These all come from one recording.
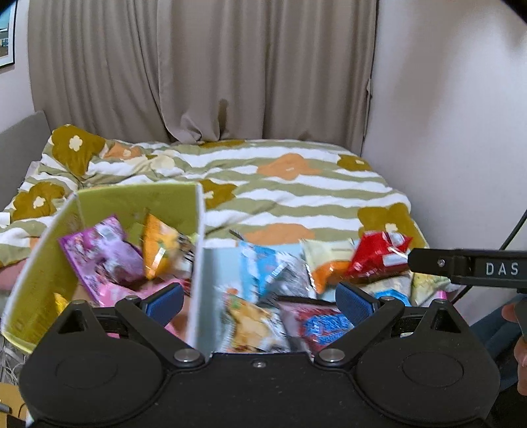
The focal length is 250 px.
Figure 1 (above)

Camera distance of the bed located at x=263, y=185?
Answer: The camera is 0.936 m from the bed located at x=263, y=185.
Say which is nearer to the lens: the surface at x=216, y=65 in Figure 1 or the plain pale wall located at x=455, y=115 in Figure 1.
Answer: It looks like the plain pale wall located at x=455, y=115 in Figure 1 is nearer.
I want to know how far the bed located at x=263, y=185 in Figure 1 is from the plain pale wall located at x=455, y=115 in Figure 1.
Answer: Straight line: 0.860 m.
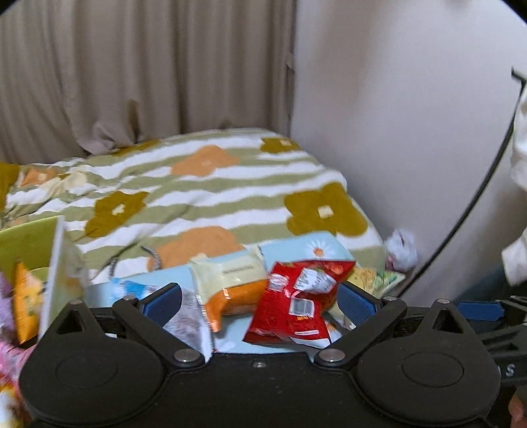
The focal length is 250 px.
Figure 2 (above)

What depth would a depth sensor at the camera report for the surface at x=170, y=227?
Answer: Roughly 0.675 m from the viewpoint.
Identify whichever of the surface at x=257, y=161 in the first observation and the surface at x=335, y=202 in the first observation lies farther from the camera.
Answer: It would be the surface at x=257, y=161 in the first observation.
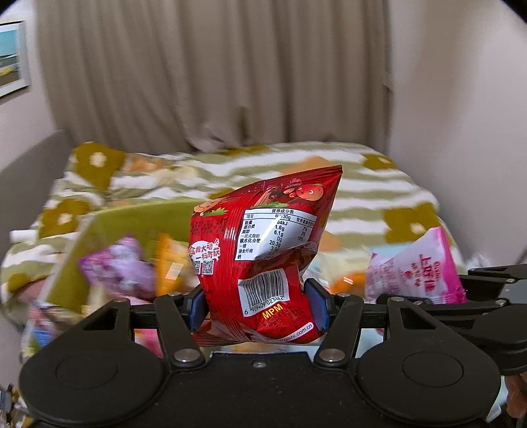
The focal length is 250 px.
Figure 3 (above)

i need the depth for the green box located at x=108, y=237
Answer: 0.407 m from the camera.
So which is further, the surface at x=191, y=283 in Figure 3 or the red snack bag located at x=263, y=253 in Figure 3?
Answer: The surface at x=191, y=283 in Figure 3 is further.
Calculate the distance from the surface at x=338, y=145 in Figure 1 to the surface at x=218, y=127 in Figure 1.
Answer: It comes to 0.773 m.
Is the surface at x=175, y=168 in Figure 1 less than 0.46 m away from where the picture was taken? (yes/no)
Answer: no
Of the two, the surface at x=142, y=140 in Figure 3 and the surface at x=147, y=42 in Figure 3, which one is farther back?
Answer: That would be the surface at x=142, y=140 in Figure 3.
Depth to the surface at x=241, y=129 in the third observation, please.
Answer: Close to 1.310 m.
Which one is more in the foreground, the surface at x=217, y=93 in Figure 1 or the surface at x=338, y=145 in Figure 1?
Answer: The closer one is the surface at x=217, y=93 in Figure 1.
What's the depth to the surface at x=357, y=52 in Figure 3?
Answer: Looks like 1.044 m.
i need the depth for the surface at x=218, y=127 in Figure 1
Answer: Roughly 1.301 m.
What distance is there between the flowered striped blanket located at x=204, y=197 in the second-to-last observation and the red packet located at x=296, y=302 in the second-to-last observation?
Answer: It's about 0.616 m.
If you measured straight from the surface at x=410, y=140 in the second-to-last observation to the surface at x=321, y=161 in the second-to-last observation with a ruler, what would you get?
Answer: Approximately 0.568 m.
